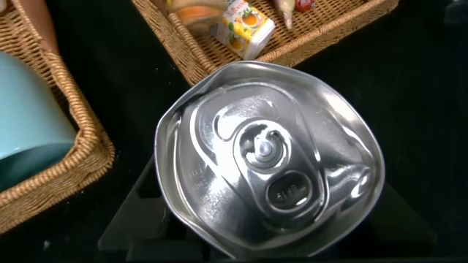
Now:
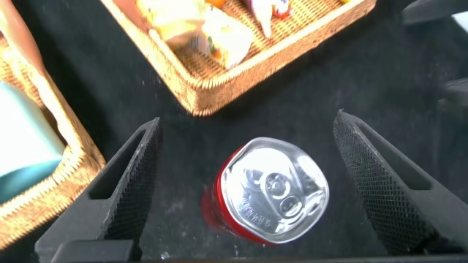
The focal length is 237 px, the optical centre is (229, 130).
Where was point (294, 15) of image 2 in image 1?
[315, 9]
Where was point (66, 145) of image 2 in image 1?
[78, 129]
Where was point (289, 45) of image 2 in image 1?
[310, 40]
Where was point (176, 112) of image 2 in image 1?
hidden
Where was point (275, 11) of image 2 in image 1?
[297, 2]
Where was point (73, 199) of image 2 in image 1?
[80, 186]
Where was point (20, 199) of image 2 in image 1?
[28, 183]
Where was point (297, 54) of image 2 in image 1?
[317, 50]
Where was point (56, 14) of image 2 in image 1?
out of view
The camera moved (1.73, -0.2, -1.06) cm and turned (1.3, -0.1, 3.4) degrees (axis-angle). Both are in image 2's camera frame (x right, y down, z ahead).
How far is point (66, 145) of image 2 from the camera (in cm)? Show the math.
In image 1: (78, 129)
Lens distortion: small
Corrected for the turn = (78, 129) rotated by (-1.3, 0.1, -3.4) degrees = (79, 143)
Shift in x = 79 − 66 = 13 px
Pixels from centre = 79 − 229 = -150 px
Depth = (focal length × move right − pixels from centre × move ahead) / shift = (237 × 1.73 − (-150) × (-1.06)) / 13 = (410.01 − 159) / 13 = 251.01 / 13 = 19.3 cm
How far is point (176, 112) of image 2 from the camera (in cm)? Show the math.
In image 1: hidden, so can't triangulate
Estimated depth ≈ 28.2 cm
